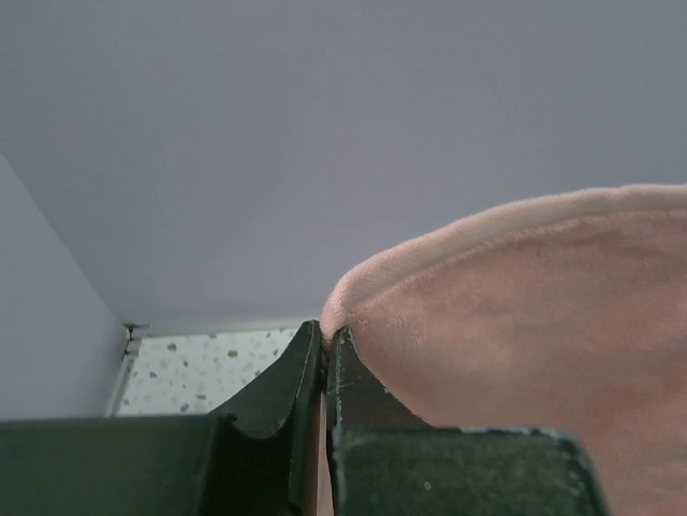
**Question:** Kindly provide the distance between point (191, 407) and the cloth at (515, 312).
[A] 244 mm
[B] 398 mm
[C] 648 mm
[D] 150 mm
**Answer:** C

**Question:** How far from the camera would you say the cloth at (515, 312) is?
[A] 65 mm
[B] 41 mm
[C] 104 mm
[D] 165 mm
**Answer:** D

**Question:** Could you tell me how far apart point (49, 369) and point (486, 402) really are?
[A] 365 mm
[B] 671 mm
**Answer:** B

